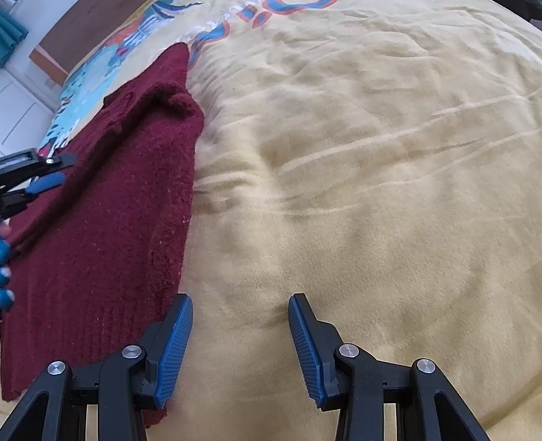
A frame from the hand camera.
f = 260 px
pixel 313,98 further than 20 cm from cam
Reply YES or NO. NO
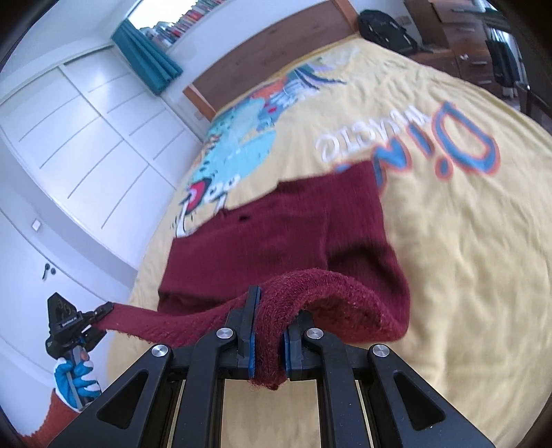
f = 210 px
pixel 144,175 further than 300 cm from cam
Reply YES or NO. NO
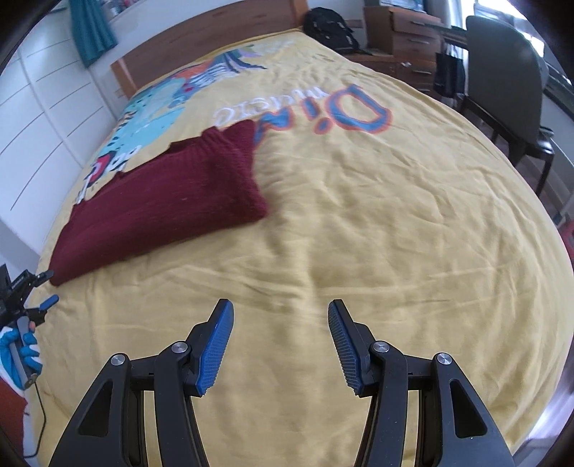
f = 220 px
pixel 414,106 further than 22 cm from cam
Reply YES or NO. YES
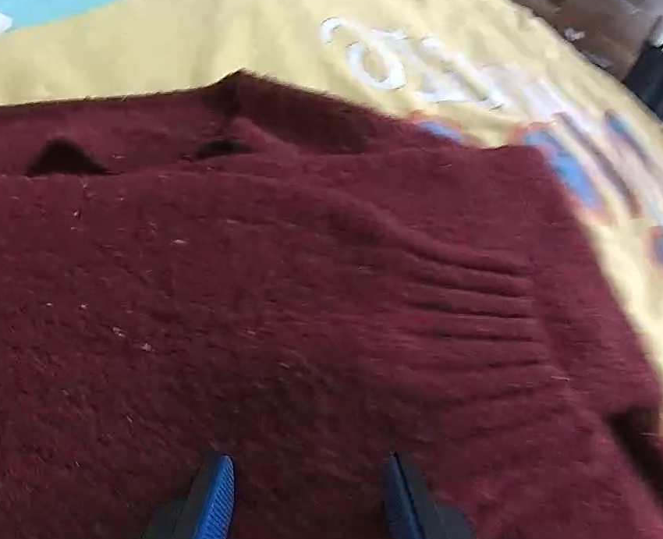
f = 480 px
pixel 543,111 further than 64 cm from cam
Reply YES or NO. NO
